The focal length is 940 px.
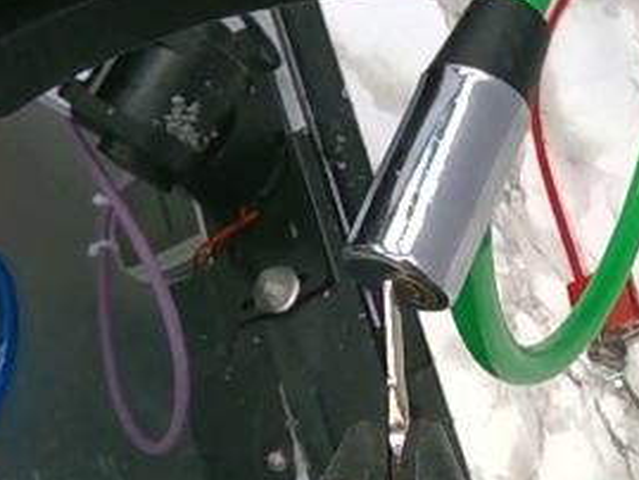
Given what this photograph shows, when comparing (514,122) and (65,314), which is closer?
(514,122)

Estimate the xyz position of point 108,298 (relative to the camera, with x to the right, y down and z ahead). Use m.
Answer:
(-0.135, 0.039, 0.624)

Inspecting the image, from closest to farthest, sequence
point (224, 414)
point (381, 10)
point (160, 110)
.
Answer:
point (160, 110)
point (224, 414)
point (381, 10)

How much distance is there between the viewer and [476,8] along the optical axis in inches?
6.80

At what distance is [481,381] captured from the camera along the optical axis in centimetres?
49.4

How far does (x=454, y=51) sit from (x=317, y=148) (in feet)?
1.416

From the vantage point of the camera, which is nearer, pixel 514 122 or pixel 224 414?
pixel 514 122

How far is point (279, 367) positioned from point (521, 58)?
0.402 metres

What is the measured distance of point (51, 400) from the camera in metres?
0.618

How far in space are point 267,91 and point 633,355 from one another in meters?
0.290

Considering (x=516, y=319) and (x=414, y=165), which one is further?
(x=516, y=319)

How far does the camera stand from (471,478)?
1.570 feet

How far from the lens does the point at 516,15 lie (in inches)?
6.67

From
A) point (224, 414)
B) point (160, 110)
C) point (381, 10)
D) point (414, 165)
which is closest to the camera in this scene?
point (414, 165)

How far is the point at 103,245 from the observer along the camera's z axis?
63.7cm

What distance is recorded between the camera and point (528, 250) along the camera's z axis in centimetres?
50.7

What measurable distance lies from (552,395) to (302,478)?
14.8cm

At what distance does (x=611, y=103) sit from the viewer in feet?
1.688

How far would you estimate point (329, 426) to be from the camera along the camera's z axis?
0.526m

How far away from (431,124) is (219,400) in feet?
1.385

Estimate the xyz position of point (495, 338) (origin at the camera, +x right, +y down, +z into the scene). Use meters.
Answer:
(0.042, 0.024, 0.221)

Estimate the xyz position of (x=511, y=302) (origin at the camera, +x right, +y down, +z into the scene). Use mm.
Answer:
(105, 34, 501)

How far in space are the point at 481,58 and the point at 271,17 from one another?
50.1 cm
